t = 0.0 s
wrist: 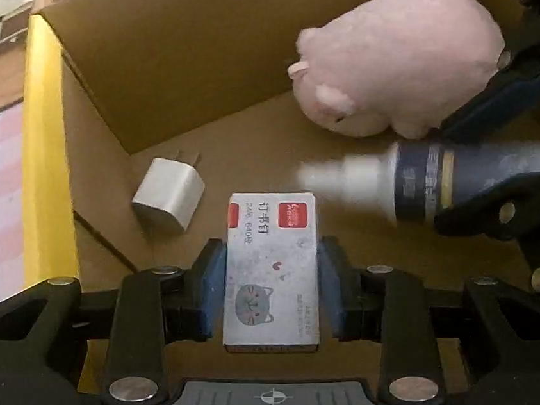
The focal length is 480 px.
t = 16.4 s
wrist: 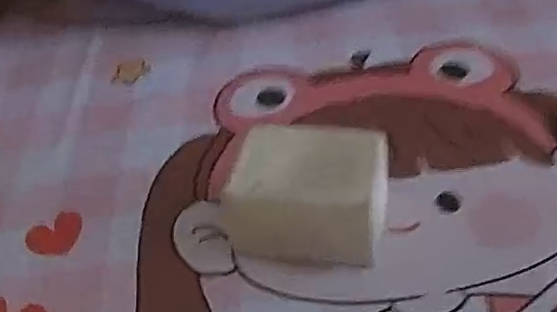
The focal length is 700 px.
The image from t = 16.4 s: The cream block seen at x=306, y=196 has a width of 2.2 inches.
